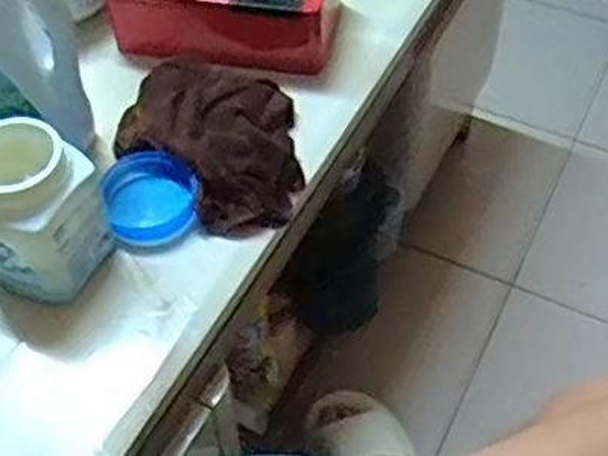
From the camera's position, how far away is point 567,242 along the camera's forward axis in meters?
1.292

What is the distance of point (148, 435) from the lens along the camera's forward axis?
0.603 metres

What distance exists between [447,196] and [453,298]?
178 mm

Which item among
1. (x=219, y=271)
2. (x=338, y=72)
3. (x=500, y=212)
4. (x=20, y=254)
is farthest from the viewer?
(x=500, y=212)

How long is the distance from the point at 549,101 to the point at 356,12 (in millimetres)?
914

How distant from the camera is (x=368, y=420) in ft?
3.332

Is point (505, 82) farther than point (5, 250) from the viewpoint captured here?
Yes

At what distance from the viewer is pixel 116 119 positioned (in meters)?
0.754

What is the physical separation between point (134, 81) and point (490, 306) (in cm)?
60.5

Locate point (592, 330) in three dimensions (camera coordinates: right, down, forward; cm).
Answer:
(37.9, 13.5, 114.4)

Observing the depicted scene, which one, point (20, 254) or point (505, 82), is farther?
point (505, 82)

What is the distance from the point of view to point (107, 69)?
0.807 meters

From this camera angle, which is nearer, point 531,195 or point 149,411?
point 149,411

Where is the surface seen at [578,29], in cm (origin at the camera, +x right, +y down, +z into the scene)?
(49.9, -36.1, 158.1)

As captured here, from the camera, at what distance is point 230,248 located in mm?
676

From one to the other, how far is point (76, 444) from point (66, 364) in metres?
0.063

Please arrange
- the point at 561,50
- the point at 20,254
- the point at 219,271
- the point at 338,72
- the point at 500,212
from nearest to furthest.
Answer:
1. the point at 20,254
2. the point at 219,271
3. the point at 338,72
4. the point at 500,212
5. the point at 561,50

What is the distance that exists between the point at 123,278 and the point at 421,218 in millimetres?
667

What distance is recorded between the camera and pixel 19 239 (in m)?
0.588

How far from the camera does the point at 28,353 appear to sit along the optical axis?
61.5cm

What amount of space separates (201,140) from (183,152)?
0.76 inches

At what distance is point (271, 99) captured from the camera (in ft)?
2.426

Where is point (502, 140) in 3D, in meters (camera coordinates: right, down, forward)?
(0.304, -0.134, 1.329)
